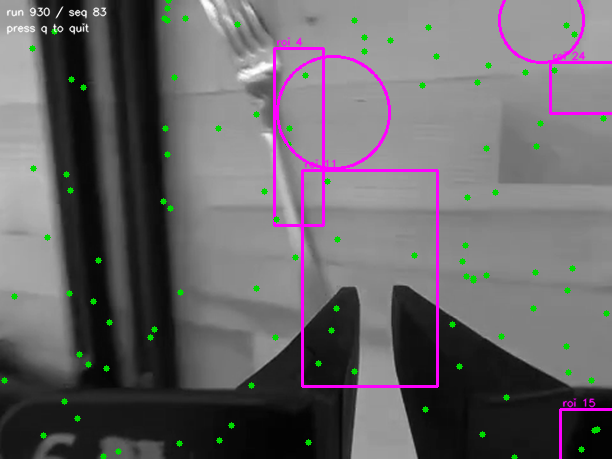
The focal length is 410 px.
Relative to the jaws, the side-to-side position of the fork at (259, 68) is 4.9 centimeters to the left.
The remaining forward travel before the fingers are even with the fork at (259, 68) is 14.5 centimeters.
